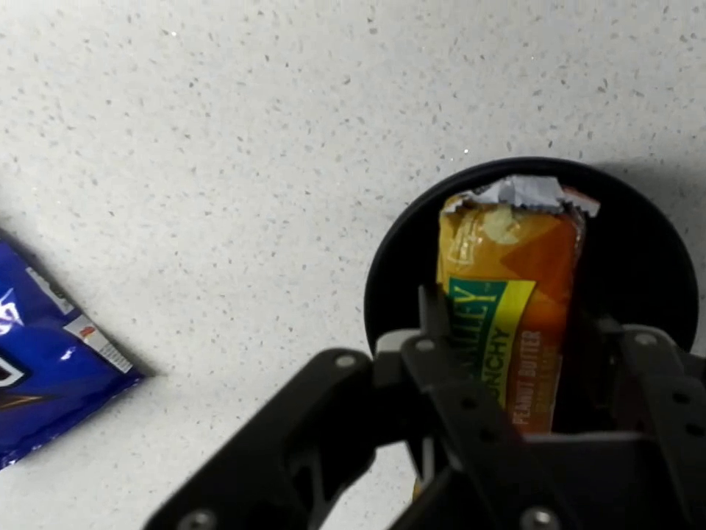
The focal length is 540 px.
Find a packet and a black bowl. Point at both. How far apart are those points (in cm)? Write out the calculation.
Packet: pixel (510, 240), depth ~ 14.8 cm
Black bowl: pixel (635, 277), depth ~ 20.0 cm
Difference in the image plane ~ 5.8 cm
Depth difference = 20.0 - 14.8 = 5.2 cm
Distance = sqrt(difference in the image plane**2 + depth difference**2) = sqrt(5.8**2 + 5.2**2) = 7.8 cm
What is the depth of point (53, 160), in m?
0.266
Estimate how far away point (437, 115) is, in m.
0.238
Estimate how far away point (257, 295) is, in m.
0.280
